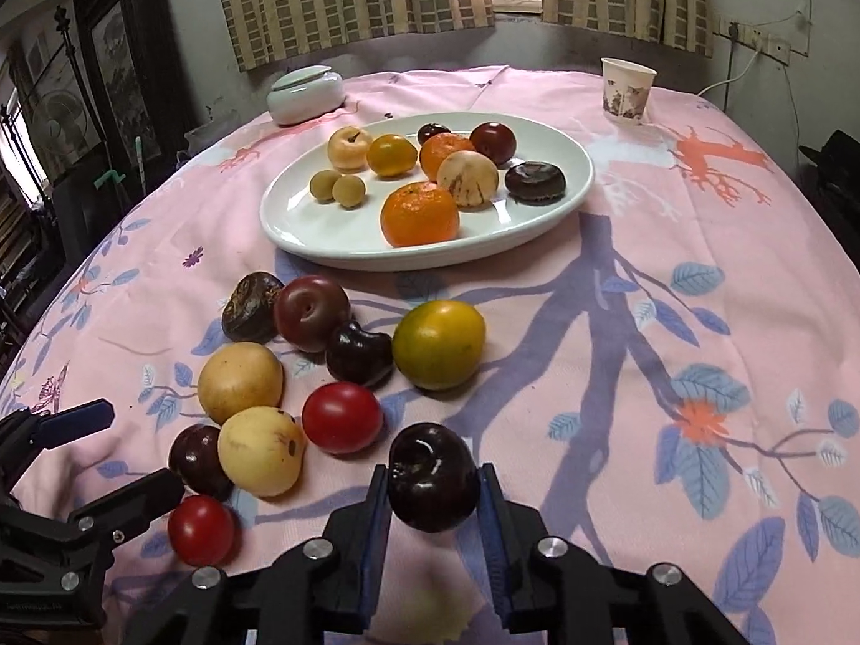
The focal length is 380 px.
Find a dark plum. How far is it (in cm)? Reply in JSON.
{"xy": [434, 490], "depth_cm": 10.3}
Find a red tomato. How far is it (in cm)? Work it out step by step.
Pixel: (342, 418)
Edge pixels: (326, 384), (357, 453)
Size in pixels = √((357 − 326)² + (453 − 384)²) = 76 px
Real size ≈ 3.0 cm
Depth = focal length × real size ÷ size in pixels = 380 × 3.0 ÷ 76 = 15.0 cm
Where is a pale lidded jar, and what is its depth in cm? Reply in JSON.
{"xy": [308, 94], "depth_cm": 46.6}
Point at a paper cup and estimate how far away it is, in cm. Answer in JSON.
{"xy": [627, 91], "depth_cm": 32.4}
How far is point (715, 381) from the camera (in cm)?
15.1
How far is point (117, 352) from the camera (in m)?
0.230
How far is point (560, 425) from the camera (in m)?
0.155
